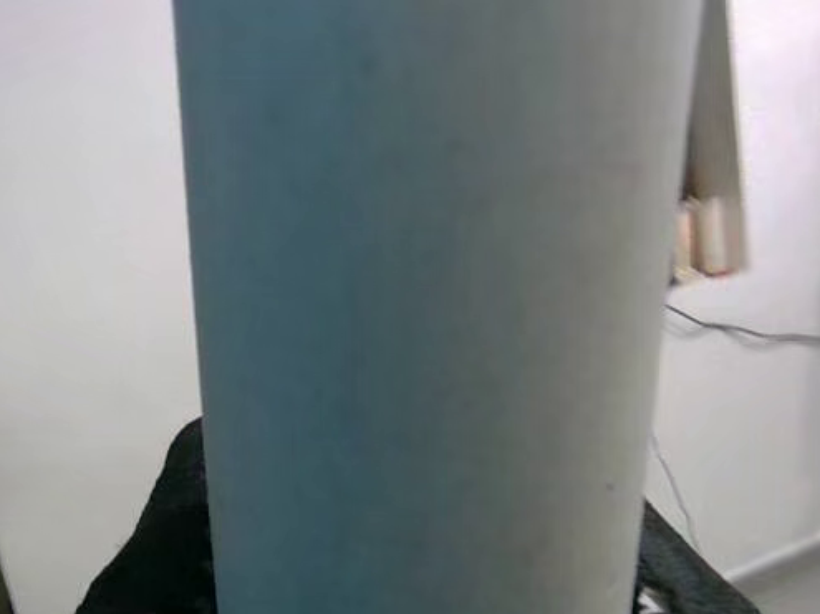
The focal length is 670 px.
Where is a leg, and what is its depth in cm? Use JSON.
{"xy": [429, 398], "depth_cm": 5.1}
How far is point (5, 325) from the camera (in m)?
0.802
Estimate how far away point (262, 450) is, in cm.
5.5
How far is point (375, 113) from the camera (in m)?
0.047
